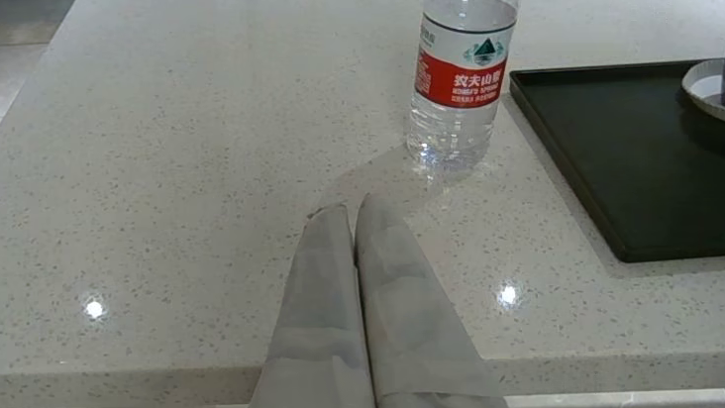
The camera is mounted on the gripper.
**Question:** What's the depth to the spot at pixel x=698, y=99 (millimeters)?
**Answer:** ~583mm

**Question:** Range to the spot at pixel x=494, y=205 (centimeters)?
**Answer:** ~48.4cm

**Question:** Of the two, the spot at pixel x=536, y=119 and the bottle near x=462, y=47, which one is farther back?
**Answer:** The spot at pixel x=536, y=119

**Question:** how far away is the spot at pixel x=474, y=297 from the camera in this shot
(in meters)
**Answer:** ~0.408m

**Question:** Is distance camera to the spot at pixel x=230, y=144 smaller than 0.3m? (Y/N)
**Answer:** N

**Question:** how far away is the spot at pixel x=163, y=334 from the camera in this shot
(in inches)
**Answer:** ~14.6in

